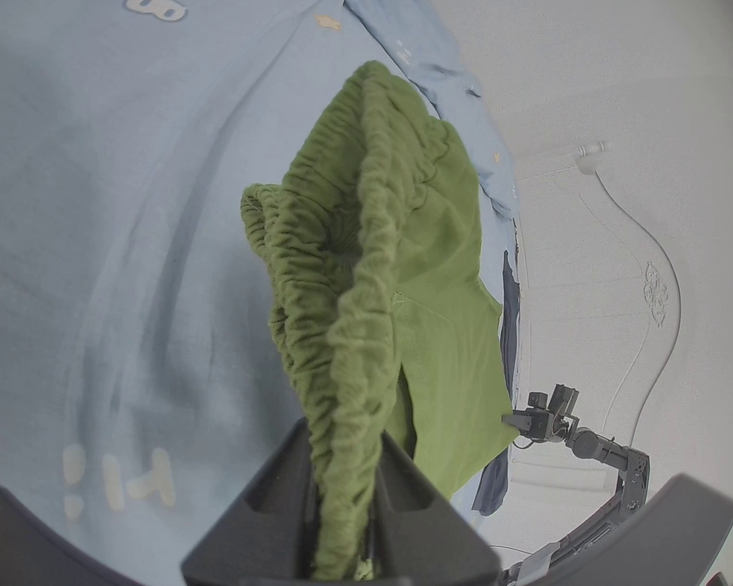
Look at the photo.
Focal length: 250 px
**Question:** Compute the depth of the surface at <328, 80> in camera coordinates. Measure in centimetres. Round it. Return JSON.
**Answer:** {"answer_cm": 17}

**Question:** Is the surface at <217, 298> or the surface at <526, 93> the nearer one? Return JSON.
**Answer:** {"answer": "surface at <217, 298>"}

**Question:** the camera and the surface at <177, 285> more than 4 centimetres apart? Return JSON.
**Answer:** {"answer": true}

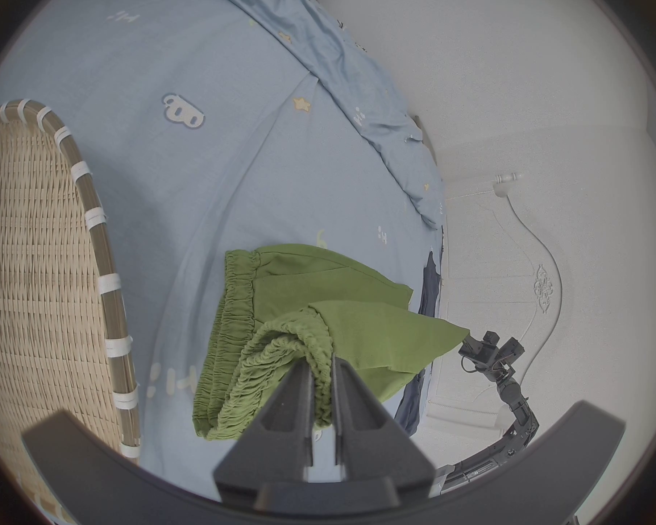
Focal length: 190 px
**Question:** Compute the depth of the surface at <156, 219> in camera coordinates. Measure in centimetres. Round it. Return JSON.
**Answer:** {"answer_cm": 12}

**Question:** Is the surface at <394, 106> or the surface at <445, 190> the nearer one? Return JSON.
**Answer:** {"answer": "surface at <394, 106>"}

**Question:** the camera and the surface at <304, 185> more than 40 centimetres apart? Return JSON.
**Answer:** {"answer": false}

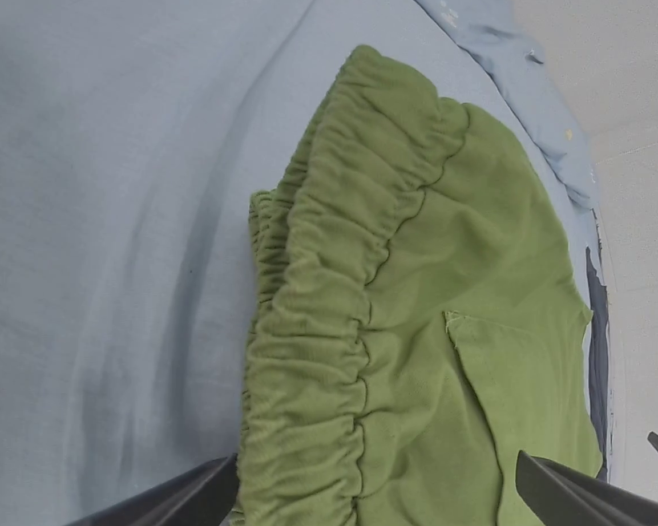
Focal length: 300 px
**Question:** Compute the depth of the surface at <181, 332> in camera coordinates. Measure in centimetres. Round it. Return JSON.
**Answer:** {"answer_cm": 8}

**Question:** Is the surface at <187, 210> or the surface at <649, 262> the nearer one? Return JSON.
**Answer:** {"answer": "surface at <187, 210>"}

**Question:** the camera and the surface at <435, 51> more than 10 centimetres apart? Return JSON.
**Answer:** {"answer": true}

